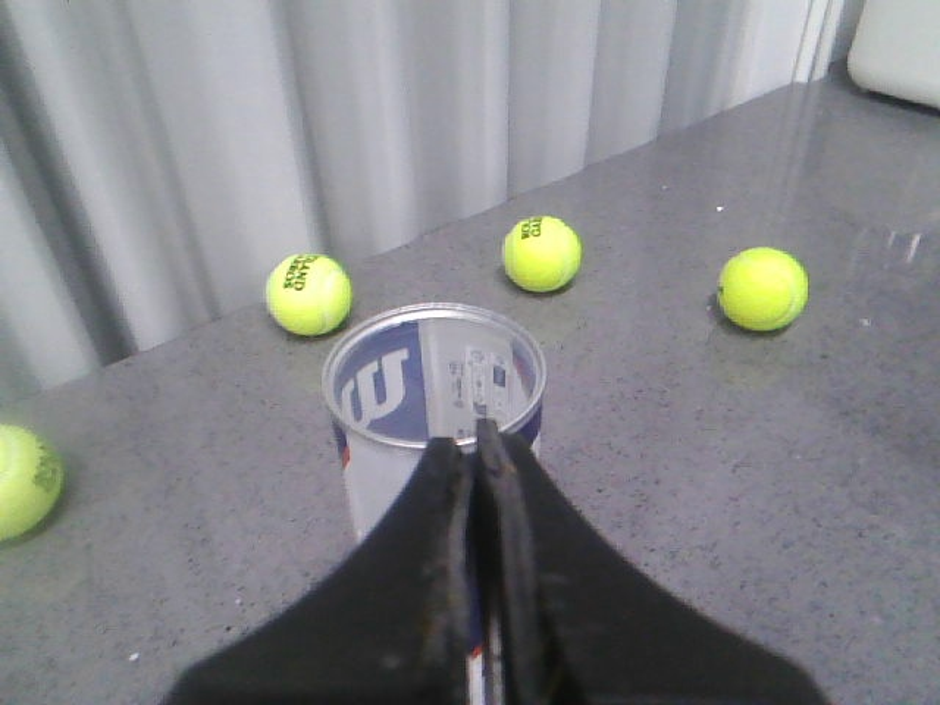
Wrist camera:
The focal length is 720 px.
Q: Does the ball at 309,293 fit in 9.1 centimetres of space side to side?
A: yes
Q: I want to know how far the ball at 309,293 is from the camera. Measure in cm. Say it as you would aloud.
A: fifty-six centimetres
